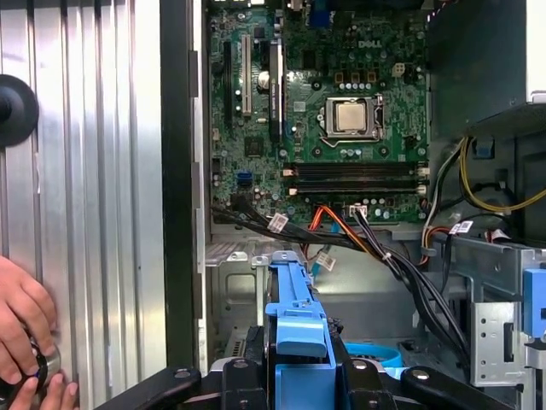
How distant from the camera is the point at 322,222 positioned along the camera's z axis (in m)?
0.354

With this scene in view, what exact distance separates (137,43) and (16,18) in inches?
5.75

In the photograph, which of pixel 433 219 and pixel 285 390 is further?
pixel 433 219

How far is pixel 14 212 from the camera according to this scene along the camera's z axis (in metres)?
0.399

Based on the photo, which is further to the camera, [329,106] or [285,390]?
[329,106]

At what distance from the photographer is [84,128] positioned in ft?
1.300

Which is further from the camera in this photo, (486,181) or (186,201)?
(486,181)

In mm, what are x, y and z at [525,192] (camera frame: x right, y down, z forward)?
(282, -18, 373)

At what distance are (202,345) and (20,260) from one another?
0.305 m

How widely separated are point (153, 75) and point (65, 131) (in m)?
0.124

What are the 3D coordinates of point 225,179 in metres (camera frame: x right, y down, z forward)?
(-0.053, -0.033, 0.378)

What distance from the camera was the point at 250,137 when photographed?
1.238ft

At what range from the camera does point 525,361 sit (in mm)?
240

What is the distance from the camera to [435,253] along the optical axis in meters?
0.349

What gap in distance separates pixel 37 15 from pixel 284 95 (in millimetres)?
324

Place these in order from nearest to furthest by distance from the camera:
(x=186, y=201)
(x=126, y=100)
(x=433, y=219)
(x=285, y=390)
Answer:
(x=285, y=390) < (x=186, y=201) < (x=433, y=219) < (x=126, y=100)

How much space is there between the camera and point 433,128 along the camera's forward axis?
0.380 meters

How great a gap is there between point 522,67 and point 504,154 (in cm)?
17.4

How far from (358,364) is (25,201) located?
1.435 ft

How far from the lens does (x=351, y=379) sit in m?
0.102

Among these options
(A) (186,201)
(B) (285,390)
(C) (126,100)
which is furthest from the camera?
(C) (126,100)

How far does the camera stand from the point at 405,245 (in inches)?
15.46

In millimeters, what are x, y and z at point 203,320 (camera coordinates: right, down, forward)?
(-48, 77, 233)
